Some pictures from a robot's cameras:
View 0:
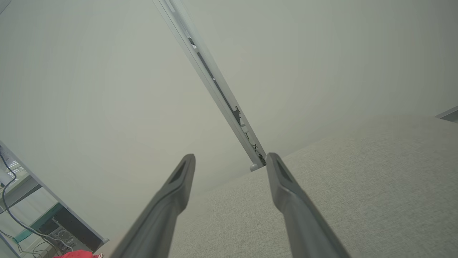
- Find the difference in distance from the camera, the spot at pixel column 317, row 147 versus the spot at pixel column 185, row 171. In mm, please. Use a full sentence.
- The depth of the spot at pixel column 317, row 147 minus the depth of the spot at pixel column 185, row 171 comes out to 335 millimeters.
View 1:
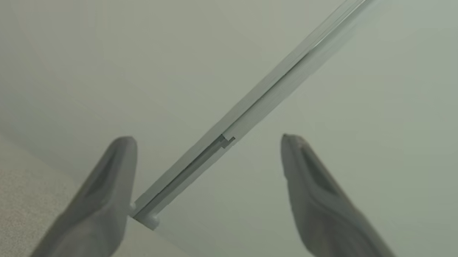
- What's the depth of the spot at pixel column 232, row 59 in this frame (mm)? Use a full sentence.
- In this image, the depth of the spot at pixel column 232, row 59 is roughly 712 millimeters.
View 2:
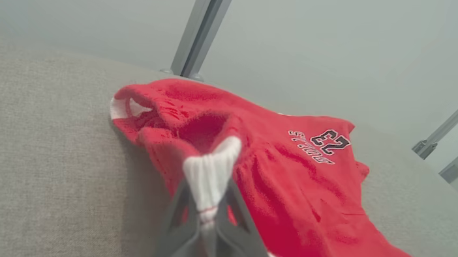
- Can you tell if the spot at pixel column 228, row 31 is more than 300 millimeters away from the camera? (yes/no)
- yes
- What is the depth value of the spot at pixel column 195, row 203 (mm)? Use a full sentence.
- In camera coordinates, the spot at pixel column 195, row 203 has a depth of 85 millimeters.
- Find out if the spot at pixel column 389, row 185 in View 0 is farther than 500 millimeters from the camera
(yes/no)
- no
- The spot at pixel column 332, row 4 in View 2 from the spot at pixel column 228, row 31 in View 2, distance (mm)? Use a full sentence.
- As the crow flies, the spot at pixel column 332, row 4 in View 2 to the spot at pixel column 228, row 31 in View 2 is 237 millimeters.
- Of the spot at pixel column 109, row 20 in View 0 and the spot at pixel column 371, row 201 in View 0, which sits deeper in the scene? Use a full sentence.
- Between the spot at pixel column 109, row 20 in View 0 and the spot at pixel column 371, row 201 in View 0, the one lying at greater depth is the spot at pixel column 109, row 20 in View 0.
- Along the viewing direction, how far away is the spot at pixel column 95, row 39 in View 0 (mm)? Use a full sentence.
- Seen from the camera, the spot at pixel column 95, row 39 in View 0 lies at a depth of 616 millimeters.
